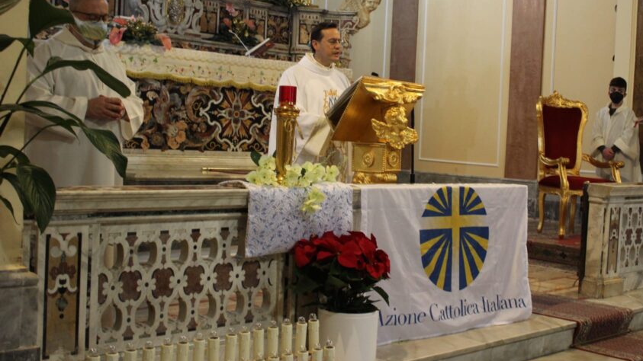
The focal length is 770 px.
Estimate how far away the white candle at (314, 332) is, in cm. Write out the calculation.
Opposite edges: (312, 313), (313, 350)
Actual size ≈ 14.0 cm
Size in pixels = √((313 − 312)² + (350 − 313)²) = 37 px
Distance = focal length × actual size ÷ size in pixels = 770 × 14.0 ÷ 37 = 291.4 cm
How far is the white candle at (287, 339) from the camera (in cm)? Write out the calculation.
Opposite edges: (286, 319), (286, 354)
Actual size ≈ 12.7 cm
Size in pixels = 354 − 319 = 35 px
Distance = focal length × actual size ÷ size in pixels = 770 × 12.7 ÷ 35 = 279.4 cm
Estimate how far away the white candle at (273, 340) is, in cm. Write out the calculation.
Opposite edges: (272, 322), (272, 357)
Actual size ≈ 12.6 cm
Size in pixels = 357 − 322 = 35 px
Distance = focal length × actual size ÷ size in pixels = 770 × 12.6 ÷ 35 = 277.2 cm
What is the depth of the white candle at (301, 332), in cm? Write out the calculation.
Opposite edges: (301, 317), (299, 351)
Actual size ≈ 12.7 cm
Size in pixels = √((301 − 299)² + (351 − 317)²) = 34 px
Distance = focal length × actual size ÷ size in pixels = 770 × 12.7 ÷ 34 = 287.6 cm
